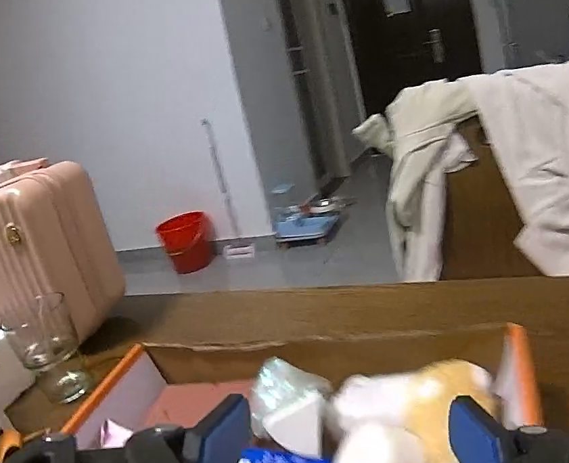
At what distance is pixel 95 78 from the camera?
9.799 ft

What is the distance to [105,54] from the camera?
2902 mm

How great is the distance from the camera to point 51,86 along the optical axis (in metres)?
3.137

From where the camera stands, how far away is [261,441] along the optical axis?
345 millimetres

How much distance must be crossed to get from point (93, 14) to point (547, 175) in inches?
114.37

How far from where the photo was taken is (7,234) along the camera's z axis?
55.9 centimetres

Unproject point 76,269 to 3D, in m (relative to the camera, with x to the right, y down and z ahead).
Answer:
(-0.268, 0.043, 0.609)

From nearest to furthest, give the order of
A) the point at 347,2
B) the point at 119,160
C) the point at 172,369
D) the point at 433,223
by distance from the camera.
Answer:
the point at 172,369, the point at 433,223, the point at 119,160, the point at 347,2

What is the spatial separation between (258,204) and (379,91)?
7.254ft

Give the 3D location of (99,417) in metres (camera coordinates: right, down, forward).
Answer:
(-0.152, 0.143, 0.365)

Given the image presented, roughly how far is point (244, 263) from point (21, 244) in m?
2.360

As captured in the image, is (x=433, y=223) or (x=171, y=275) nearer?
(x=433, y=223)

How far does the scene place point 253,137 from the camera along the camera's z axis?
2847mm

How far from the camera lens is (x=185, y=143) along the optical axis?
2939mm

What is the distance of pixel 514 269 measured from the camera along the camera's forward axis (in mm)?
981

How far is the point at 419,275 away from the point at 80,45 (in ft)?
9.265

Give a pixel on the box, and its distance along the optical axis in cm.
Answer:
(523, 374), 27.6 cm

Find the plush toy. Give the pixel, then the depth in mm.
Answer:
(418, 422), 287 mm

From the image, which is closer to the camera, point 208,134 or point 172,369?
point 172,369
